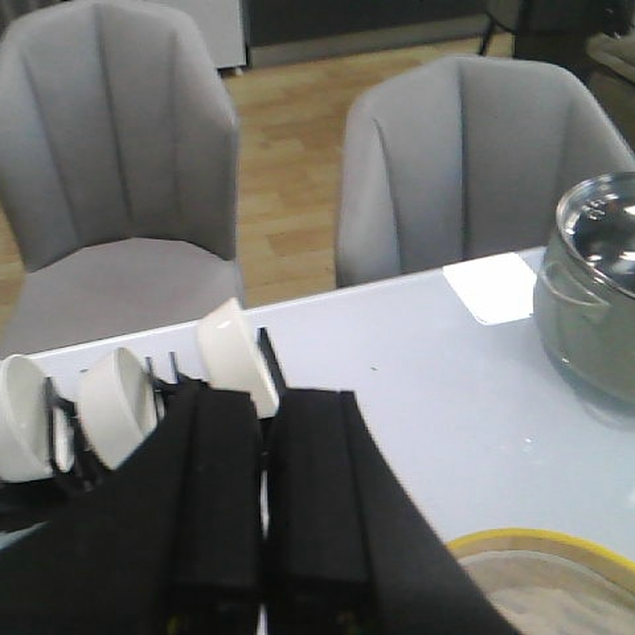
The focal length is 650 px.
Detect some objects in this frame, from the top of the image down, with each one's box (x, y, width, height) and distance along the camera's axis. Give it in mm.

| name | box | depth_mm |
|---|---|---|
| white paper | [443, 253, 93, 72] | 802 |
| white cup | [197, 298, 82, 120] | 559 |
| white cup | [77, 348, 79, 122] | 546 |

